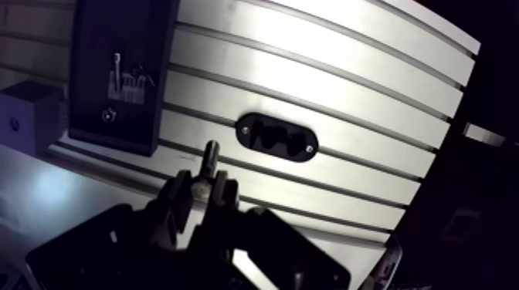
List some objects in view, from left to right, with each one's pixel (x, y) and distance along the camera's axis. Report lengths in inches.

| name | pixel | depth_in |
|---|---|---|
| gray box | [30, 118] | 11.1 |
| black rectangular tray | [141, 32] | 12.0 |
| black oval mounting plate | [255, 131] | 13.7 |

